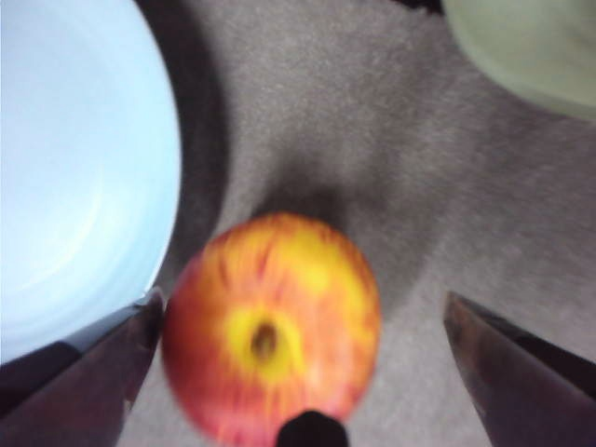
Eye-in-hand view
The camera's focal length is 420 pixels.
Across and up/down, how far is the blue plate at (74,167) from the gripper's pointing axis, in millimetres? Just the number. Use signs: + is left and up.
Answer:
95, 31
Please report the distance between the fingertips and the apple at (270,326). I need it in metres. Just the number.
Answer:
0.021
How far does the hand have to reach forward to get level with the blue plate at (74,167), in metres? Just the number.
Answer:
0.056
